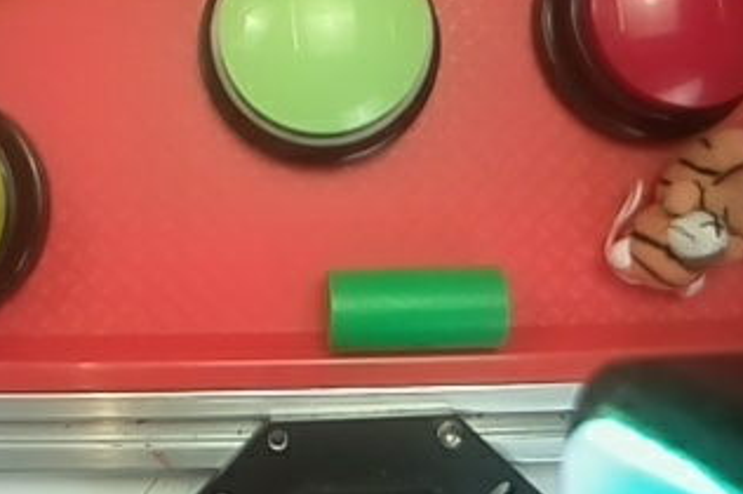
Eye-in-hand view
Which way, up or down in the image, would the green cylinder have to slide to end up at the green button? up
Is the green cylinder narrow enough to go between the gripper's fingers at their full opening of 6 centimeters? yes
